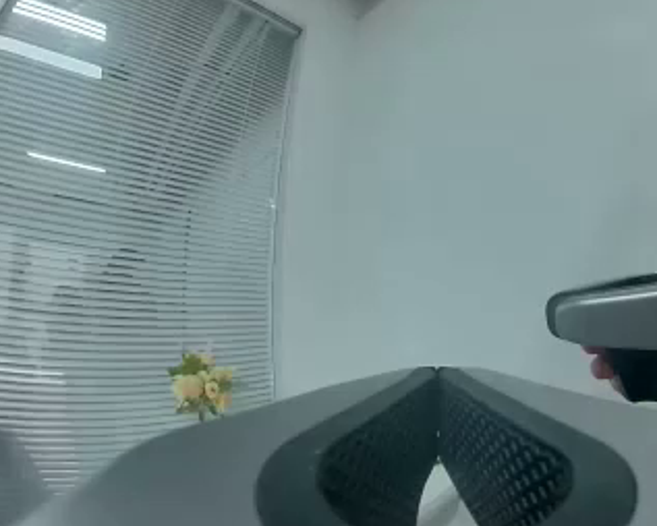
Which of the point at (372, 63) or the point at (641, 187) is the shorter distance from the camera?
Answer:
the point at (641, 187)
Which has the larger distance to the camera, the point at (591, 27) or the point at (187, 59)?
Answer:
the point at (187, 59)
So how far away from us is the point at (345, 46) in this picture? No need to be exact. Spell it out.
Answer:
one thousand three hundred eighty-two millimetres
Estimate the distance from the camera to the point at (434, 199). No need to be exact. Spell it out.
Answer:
nine hundred thirty-four millimetres
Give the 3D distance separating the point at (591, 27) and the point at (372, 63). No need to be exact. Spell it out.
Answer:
nine hundred sixty-seven millimetres
